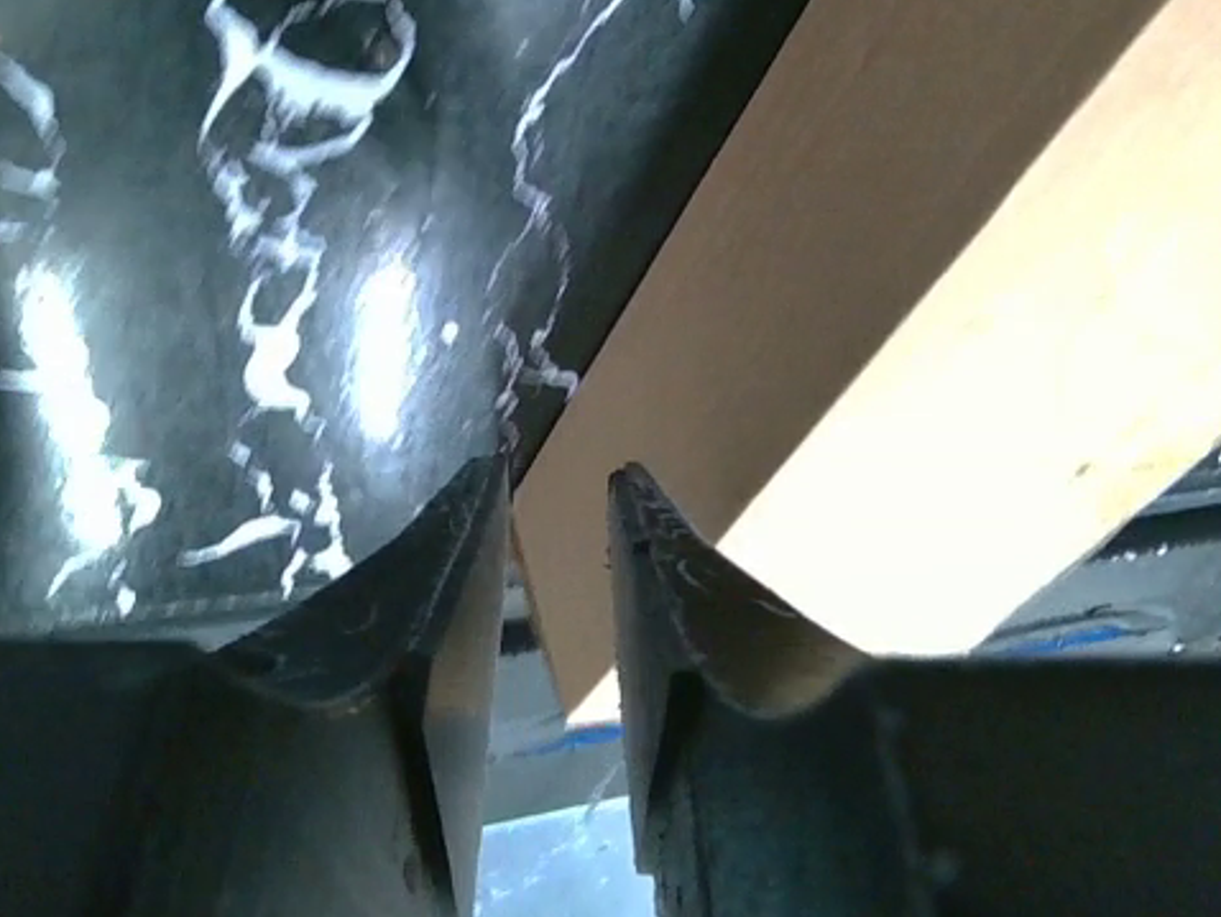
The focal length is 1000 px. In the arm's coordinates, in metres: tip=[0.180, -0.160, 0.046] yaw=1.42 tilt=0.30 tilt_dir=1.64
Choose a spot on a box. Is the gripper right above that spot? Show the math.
Box: at (1076, 233)
Where the gripper would land: (493, 298)
Gap right in the picture ≈ 0.062 m
Gap up in the picture ≈ 0.045 m
Picture right, in the arm's axes = (cos(yaw), sin(yaw)) = (cos(1.42), sin(1.42)) = (0.150, 0.989)
Picture up, in the arm's axes = (-sin(yaw), cos(yaw)) = (-0.989, 0.150)
Move = gap right × picture right + gap up × picture up = 0.062 × (0.150, 0.989) + 0.045 × (-0.989, 0.150) = (-0.035, 0.068) m
Goal = tip + move = (0.180, -0.160) + (-0.035, 0.068) = (0.145, -0.092) m
Distance to move = √((-0.035)² + 0.068²) = 0.076 m
Lined up (within 0.02 m)? 0.076 ≥ 0.02, so no
